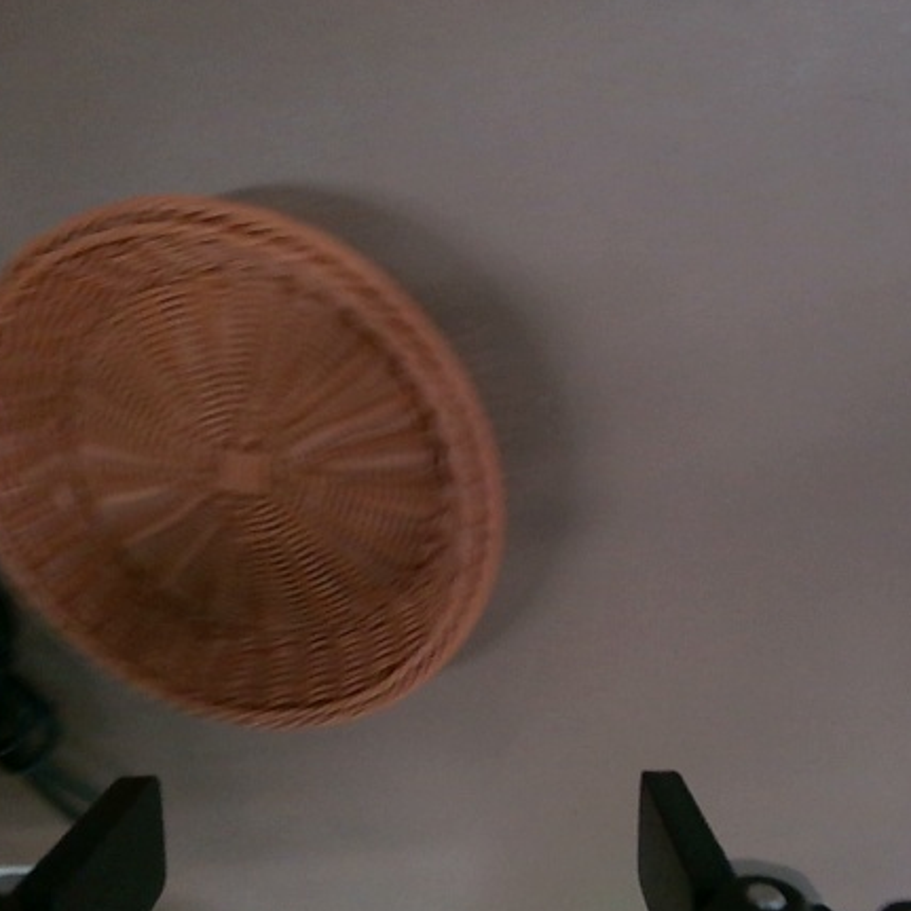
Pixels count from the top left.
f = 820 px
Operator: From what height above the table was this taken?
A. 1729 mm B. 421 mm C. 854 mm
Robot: B.
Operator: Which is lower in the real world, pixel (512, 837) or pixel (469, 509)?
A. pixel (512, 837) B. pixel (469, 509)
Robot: A.
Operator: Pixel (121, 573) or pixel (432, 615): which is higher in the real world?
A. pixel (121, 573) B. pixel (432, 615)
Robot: B.
